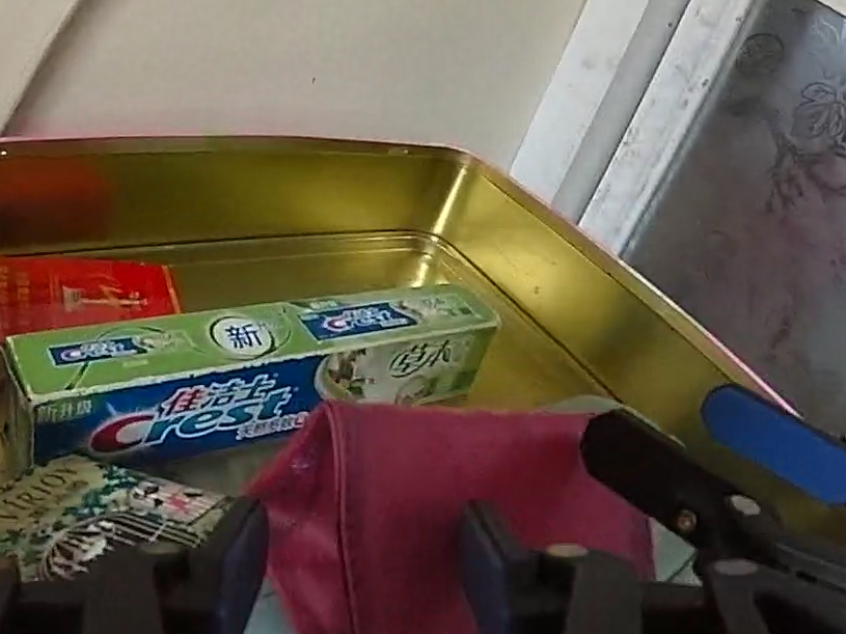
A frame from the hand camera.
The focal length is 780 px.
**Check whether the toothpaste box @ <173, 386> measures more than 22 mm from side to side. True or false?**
True.

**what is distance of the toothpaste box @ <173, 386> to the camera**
23.6 cm.

